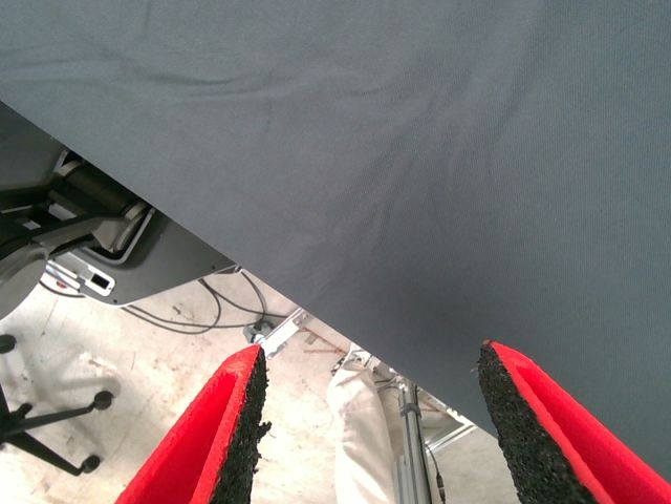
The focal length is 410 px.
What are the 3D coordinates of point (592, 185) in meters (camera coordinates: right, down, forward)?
(0.148, -0.043, 0.233)

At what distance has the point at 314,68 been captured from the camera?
214mm

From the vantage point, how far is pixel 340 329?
283 mm

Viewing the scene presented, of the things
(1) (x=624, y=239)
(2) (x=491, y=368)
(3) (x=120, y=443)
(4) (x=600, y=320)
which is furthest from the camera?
(3) (x=120, y=443)

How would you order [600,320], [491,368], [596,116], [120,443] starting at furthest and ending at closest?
[120,443], [600,320], [596,116], [491,368]

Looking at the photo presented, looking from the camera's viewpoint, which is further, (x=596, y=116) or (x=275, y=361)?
(x=275, y=361)

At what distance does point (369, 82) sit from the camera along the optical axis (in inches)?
8.48

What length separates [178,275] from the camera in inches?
36.93

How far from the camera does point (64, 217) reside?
0.77 metres

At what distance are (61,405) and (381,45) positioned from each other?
2003 mm

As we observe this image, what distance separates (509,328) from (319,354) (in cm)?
121.1

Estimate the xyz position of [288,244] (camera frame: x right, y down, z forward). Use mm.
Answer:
(-31, -10, 259)

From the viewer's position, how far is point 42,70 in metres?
0.22

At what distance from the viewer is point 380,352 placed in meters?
0.29

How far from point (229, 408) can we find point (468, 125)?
0.665 feet

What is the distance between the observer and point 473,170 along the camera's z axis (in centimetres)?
23.3

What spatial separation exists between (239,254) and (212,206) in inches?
1.39

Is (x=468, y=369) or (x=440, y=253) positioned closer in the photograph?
(x=440, y=253)

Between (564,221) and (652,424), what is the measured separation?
0.617 ft

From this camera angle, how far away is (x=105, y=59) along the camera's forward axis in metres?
0.22

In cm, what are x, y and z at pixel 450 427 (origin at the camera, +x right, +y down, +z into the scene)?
(41.4, 61.7, 147.7)

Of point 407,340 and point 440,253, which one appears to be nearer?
point 440,253

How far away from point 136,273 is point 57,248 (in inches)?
11.15
